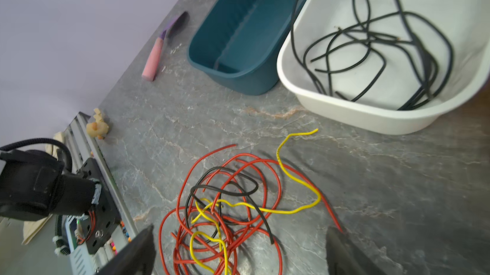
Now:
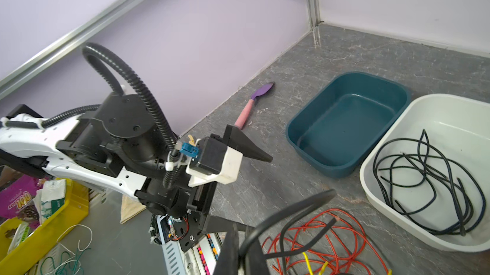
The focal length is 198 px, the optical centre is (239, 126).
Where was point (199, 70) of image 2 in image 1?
[83, 19]
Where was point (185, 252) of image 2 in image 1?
[95, 254]
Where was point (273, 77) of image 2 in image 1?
[186, 6]
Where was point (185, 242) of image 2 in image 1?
[92, 241]
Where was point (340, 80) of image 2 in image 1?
out of view
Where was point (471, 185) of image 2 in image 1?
[430, 36]
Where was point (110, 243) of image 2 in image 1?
[14, 273]
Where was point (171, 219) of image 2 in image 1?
[76, 218]
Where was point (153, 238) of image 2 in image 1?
[58, 249]
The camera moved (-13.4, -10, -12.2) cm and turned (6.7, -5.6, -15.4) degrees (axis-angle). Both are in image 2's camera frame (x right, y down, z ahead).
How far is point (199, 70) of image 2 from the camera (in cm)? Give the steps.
Match in image 1: (83, 19)
Lens distortion: small, but non-square pixels can throw off triangulation
Depth by eye ≈ 68.8 cm
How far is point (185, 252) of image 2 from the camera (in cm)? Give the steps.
Match in image 1: (95, 254)
Lens distortion: small, but non-square pixels can throw off triangulation
Depth by eye ≈ 45.4 cm
